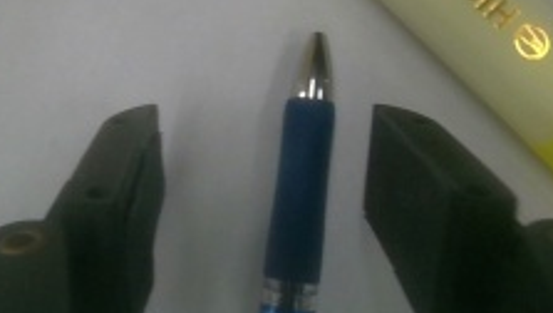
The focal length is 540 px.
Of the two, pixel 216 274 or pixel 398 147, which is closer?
pixel 398 147

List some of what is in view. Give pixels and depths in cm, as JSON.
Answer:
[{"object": "yellow highlighter", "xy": [507, 45], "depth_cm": 11.5}, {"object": "blue pen", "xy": [298, 227], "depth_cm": 11.4}]

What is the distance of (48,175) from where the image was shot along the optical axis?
0.120 meters

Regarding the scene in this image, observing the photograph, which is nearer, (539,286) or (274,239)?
(539,286)

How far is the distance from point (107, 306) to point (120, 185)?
16 mm

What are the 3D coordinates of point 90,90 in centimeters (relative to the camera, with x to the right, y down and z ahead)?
(-4.4, -1.5, 12.2)

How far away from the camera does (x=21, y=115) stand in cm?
12.0

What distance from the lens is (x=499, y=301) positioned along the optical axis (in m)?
0.077

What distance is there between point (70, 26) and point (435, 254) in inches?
3.73

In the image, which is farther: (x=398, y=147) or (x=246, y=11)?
(x=246, y=11)

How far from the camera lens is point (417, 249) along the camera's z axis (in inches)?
3.31

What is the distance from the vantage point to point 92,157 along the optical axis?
8.0cm

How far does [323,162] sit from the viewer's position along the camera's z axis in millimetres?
118

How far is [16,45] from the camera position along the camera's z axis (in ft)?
0.397

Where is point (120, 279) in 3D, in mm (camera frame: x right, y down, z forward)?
(-21, 16, 71)

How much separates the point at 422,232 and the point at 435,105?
57mm

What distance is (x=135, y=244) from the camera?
76mm
